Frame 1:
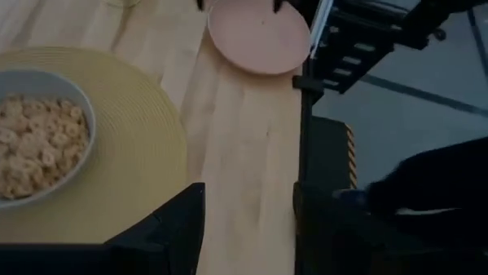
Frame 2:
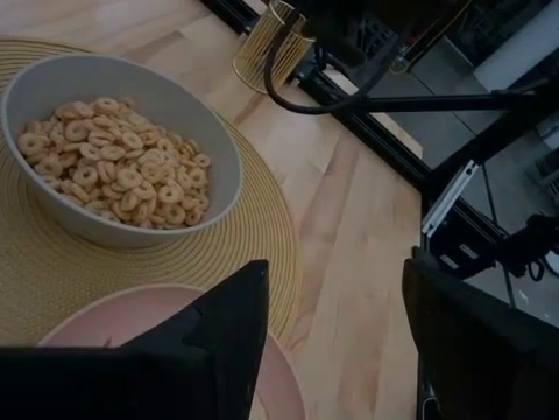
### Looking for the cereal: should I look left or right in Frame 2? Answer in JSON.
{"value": "left"}

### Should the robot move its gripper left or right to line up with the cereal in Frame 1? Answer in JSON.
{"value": "left"}

